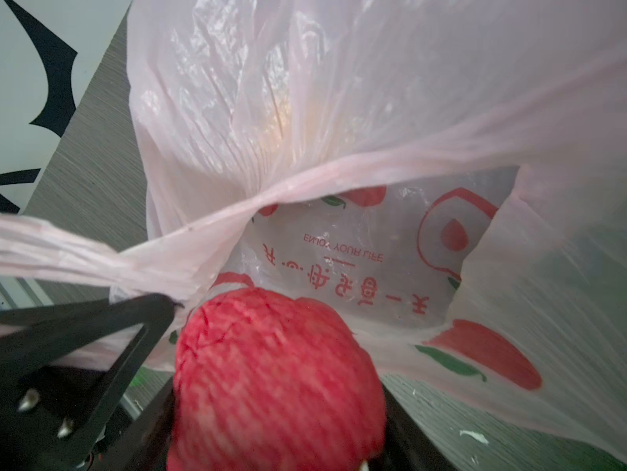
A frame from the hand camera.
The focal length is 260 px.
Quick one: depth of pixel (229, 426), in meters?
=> 0.065 m
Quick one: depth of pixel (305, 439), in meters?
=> 0.064 m
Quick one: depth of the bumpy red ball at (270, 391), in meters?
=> 0.067 m
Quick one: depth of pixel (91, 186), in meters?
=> 0.288 m
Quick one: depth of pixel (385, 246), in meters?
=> 0.215 m
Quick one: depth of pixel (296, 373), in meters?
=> 0.068 m
